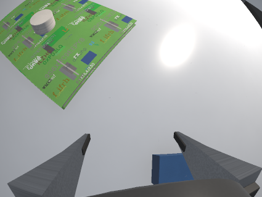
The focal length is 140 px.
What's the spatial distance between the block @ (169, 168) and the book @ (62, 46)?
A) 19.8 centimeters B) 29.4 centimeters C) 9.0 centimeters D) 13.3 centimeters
A) 19.8 centimeters
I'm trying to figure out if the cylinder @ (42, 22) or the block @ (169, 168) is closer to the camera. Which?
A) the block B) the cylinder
A) the block
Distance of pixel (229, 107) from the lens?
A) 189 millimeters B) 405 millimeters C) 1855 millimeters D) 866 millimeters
A) 189 millimeters
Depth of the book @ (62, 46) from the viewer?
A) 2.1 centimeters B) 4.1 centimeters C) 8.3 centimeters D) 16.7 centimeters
D) 16.7 centimeters
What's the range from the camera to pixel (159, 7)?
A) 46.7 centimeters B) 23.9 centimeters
B) 23.9 centimeters
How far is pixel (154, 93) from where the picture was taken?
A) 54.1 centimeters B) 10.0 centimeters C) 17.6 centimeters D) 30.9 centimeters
C) 17.6 centimeters
